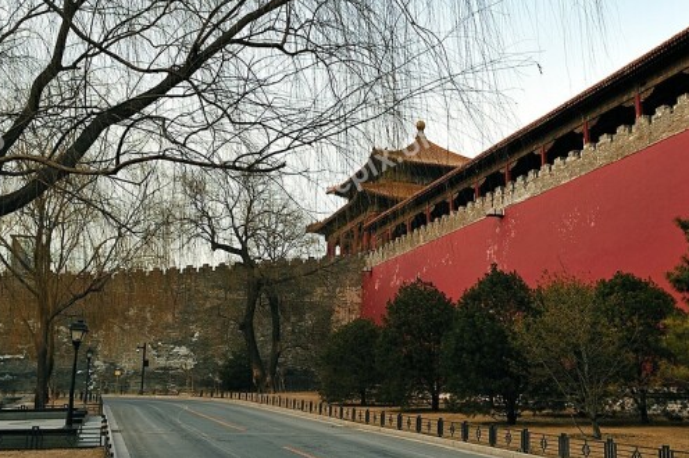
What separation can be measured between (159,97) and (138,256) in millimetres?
2419

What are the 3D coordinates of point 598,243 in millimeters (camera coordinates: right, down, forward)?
(8280, 480, 23619)

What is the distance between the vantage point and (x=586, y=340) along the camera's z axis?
17.5 meters

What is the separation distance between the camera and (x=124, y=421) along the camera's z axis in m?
25.9

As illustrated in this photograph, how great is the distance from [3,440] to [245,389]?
36.9 metres

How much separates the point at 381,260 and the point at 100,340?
25.9m

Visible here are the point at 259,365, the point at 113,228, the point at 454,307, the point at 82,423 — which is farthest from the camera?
the point at 259,365

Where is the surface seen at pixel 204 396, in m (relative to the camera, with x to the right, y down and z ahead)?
(-9.37, 11.32, 51.31)

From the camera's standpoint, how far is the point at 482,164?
584 cm

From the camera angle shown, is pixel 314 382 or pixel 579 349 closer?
pixel 579 349

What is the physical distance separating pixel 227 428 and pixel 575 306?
1129cm

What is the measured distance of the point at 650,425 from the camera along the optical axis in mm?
20235

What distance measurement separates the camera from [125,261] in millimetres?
7310

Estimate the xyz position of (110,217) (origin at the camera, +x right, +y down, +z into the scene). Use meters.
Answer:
(-1.55, -0.08, 5.07)

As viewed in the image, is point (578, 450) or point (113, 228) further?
point (578, 450)

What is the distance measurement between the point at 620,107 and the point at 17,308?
2126cm

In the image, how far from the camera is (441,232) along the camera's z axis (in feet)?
114

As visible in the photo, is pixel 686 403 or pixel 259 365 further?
pixel 259 365

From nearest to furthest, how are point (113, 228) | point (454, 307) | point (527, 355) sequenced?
point (113, 228) < point (527, 355) < point (454, 307)

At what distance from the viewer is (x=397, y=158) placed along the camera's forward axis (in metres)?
4.23

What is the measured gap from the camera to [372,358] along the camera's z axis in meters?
34.3

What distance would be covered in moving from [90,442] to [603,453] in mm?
12069

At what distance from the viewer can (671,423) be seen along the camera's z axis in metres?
20.0
